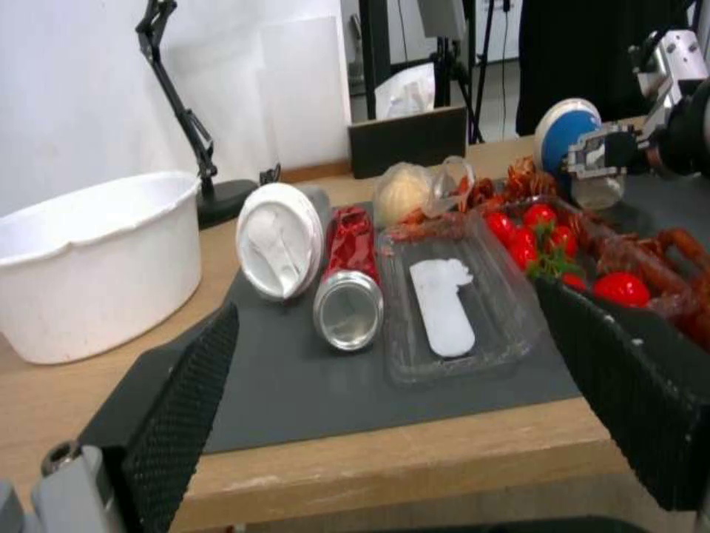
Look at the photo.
viewer distance to the spot at <156, 278>:
364 millimeters
the spot at <148, 489>-the spot at <188, 221> closer to camera:
The spot at <148, 489>
far object the spot at <166, 244> vs the spot at <528, 325>:
The spot at <166, 244>
